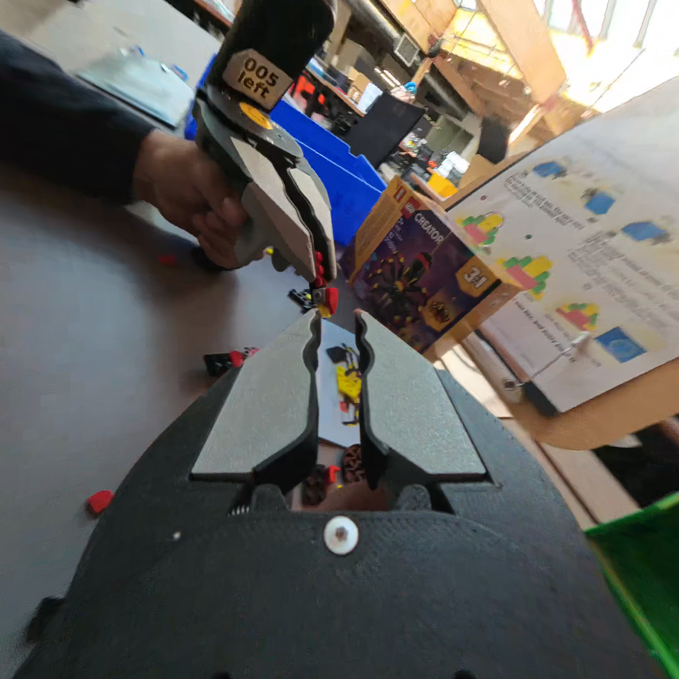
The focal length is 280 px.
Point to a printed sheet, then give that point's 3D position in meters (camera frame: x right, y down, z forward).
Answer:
(587, 257), at (0.268, -0.089, 0.308)

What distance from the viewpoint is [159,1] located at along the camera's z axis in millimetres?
1146

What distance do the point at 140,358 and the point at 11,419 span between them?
0.06m

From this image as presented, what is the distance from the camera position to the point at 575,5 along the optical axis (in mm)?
4534

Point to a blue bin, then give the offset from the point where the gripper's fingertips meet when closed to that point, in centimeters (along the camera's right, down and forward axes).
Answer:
(330, 165), offset (-1.1, -21.1, 21.7)

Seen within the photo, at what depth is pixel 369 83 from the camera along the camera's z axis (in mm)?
4243

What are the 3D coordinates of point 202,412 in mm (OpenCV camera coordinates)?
(-38, 20, 78)

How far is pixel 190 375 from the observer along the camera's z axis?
7.45 inches

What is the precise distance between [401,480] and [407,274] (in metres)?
0.28

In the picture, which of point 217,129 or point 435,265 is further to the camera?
point 435,265

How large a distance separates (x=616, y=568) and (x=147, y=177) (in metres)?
0.58

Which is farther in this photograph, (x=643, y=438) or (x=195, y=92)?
(x=643, y=438)

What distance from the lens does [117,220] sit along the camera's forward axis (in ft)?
0.80

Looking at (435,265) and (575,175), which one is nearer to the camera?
(435,265)

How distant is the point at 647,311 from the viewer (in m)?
0.27

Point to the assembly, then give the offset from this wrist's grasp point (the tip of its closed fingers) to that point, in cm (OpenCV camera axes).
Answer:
[326, 297], offset (-0.7, -1.0, 1.0)

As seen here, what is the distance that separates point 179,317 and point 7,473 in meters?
0.12

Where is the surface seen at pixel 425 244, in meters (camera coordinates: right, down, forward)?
(0.092, -0.102, 0.306)

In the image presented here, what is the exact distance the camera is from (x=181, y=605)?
42mm

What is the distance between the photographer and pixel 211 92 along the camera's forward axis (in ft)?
0.61
